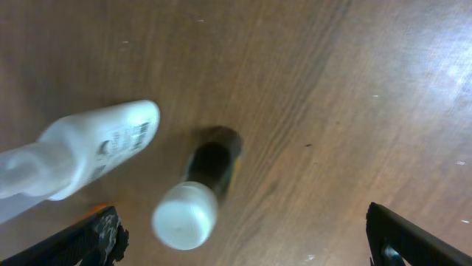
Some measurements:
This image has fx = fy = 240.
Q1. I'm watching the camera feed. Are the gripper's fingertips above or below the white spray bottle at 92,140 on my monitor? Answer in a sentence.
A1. In the picture, the gripper's fingertips are below the white spray bottle at 92,140.

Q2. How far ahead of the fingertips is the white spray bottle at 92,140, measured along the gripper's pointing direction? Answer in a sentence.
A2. Moving straight along its axis, the tool tip reaches the level of the white spray bottle at 92,140 after 5.4 cm.

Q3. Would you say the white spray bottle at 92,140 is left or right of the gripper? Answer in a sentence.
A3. To grasp the white spray bottle at 92,140, the jaws have to slide left.

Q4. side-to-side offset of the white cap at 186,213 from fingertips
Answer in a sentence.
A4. The lateral offset of the white cap at 186,213 from the gripper fingertips is 2.3 cm to the left.

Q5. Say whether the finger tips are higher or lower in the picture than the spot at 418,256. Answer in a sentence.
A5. In the picture, the finger tips appear higher than the spot at 418,256.

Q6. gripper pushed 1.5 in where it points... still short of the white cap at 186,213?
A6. No.

